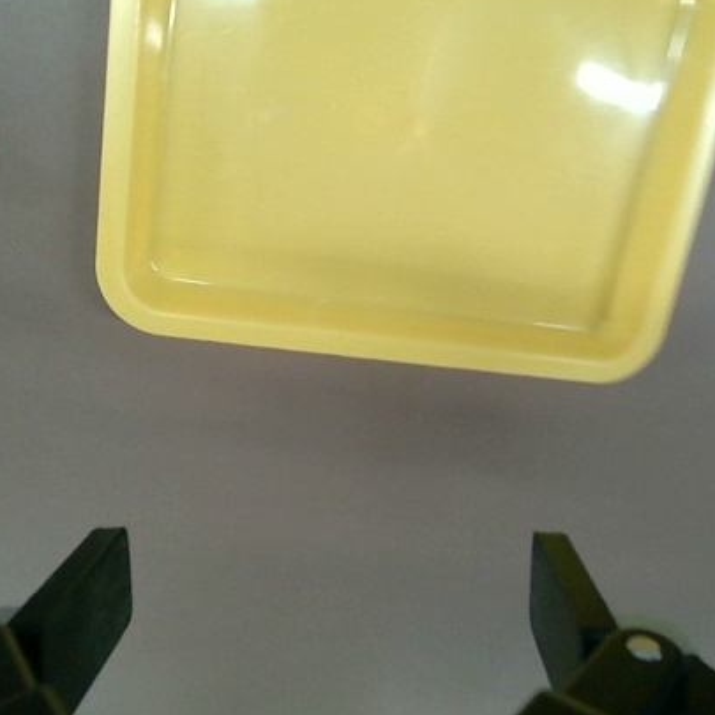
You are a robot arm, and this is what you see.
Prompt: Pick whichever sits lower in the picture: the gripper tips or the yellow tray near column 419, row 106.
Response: the gripper tips

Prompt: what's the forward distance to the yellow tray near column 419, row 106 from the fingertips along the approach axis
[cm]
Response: 24.0

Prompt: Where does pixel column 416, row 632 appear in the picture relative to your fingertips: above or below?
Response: below

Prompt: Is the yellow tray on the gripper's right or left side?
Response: right

